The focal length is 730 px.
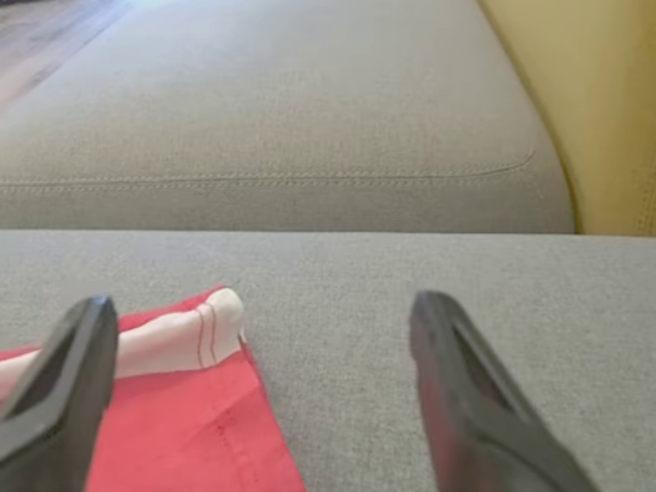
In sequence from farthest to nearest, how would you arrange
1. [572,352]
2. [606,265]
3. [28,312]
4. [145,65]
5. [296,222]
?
[145,65]
[296,222]
[606,265]
[28,312]
[572,352]

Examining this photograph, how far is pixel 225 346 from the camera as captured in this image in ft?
0.927

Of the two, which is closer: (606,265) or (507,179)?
(606,265)

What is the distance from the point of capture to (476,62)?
2.562 ft

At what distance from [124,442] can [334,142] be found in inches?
16.11

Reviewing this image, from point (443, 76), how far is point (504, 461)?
0.687m

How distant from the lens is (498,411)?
88 mm

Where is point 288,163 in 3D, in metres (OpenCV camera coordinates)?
(-0.033, -0.068, 0.600)

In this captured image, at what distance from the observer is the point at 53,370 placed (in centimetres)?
9.3

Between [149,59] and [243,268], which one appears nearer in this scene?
[243,268]

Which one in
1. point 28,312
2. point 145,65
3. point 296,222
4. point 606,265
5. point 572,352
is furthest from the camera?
point 145,65

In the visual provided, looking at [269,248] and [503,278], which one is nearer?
[503,278]

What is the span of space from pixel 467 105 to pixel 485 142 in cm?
5.8

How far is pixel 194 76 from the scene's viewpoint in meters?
0.728

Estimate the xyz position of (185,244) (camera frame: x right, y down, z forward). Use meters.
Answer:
(-0.084, -0.001, 0.419)

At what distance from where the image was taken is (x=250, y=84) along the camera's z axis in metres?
0.703

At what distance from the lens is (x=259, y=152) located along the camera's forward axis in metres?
0.609

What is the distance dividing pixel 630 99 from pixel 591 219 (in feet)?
0.359

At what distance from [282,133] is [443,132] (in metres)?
0.136

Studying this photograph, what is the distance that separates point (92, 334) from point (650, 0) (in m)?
0.507

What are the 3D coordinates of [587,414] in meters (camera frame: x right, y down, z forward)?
(0.095, 0.062, 0.276)

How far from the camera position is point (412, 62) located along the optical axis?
30.02 inches

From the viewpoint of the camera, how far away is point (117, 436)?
246mm
